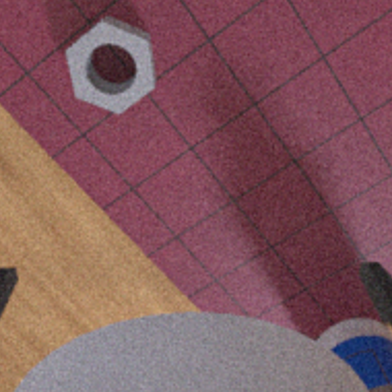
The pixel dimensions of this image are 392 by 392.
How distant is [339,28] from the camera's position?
0.23m

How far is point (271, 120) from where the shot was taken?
0.25 m

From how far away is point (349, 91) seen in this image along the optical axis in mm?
247

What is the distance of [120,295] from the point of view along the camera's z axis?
0.31 m

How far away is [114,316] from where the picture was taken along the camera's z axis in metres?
0.32

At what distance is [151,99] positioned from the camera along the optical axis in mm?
244

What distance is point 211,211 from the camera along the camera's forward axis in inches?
10.99
